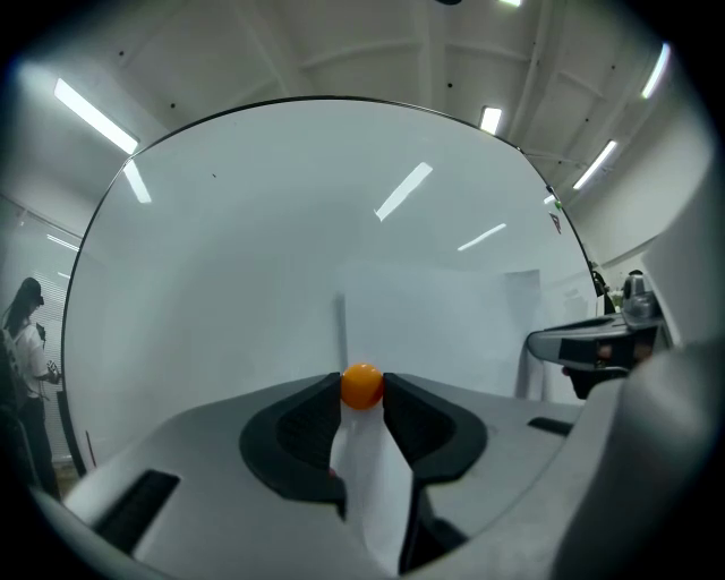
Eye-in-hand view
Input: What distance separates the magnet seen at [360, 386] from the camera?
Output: 102 mm
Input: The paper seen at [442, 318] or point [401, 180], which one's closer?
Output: the paper seen at [442, 318]
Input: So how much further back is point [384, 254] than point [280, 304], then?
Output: 24 mm
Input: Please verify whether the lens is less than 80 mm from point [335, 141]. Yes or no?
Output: no
